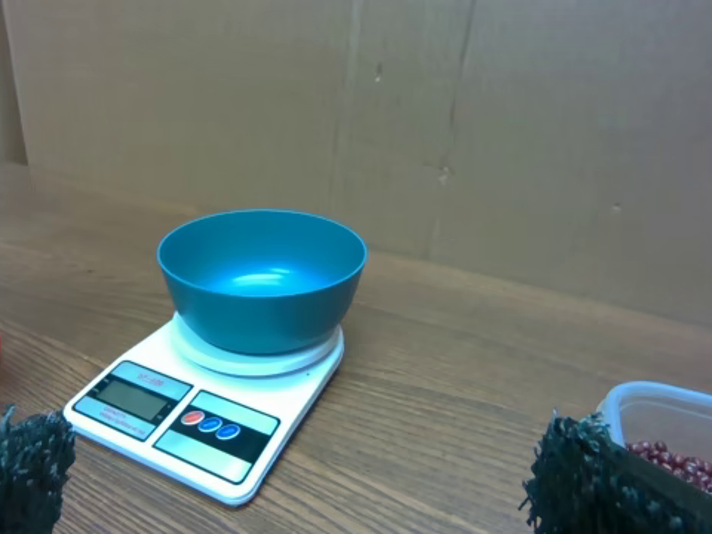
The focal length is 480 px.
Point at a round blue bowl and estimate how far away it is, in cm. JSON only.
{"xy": [261, 266], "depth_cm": 46.8}
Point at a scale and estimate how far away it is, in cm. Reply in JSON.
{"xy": [196, 407], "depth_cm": 33.8}
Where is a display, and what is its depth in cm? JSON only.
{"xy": [126, 398], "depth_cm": 34.4}
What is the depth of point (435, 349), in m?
0.452
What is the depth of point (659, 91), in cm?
47.2
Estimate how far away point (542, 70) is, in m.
0.510
